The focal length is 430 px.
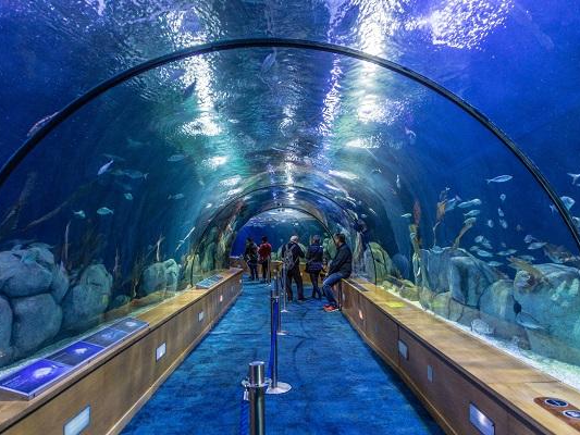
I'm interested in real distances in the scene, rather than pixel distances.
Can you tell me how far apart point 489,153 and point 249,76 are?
2.69 meters

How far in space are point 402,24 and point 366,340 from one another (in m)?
6.43

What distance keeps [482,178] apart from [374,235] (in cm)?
680

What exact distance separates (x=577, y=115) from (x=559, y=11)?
79cm

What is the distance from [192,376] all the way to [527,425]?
4.64 meters

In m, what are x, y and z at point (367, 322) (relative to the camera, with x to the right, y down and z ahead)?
(1.54, 2.10, 8.55)

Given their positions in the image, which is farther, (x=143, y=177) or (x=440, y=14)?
(x=143, y=177)

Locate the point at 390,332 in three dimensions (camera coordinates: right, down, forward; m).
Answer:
(1.59, 1.82, 6.79)

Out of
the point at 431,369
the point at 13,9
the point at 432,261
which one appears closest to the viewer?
the point at 13,9

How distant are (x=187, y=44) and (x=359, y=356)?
19.0 ft

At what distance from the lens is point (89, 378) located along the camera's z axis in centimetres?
371

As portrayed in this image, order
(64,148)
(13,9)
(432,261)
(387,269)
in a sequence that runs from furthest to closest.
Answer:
(387,269), (432,261), (64,148), (13,9)

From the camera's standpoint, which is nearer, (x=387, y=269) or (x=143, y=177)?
(x=143, y=177)

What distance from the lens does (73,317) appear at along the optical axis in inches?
208

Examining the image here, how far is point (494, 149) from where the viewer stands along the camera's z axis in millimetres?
4331

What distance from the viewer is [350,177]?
9.58 metres

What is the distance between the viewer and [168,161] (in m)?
6.70

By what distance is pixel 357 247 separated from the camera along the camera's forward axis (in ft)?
48.1

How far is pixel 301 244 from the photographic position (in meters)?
25.6

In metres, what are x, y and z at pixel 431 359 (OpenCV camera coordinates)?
(1.61, 1.62, 4.89)

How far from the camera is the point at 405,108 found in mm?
5067

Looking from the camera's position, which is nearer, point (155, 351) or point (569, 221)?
point (569, 221)

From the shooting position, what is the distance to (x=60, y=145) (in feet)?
13.1
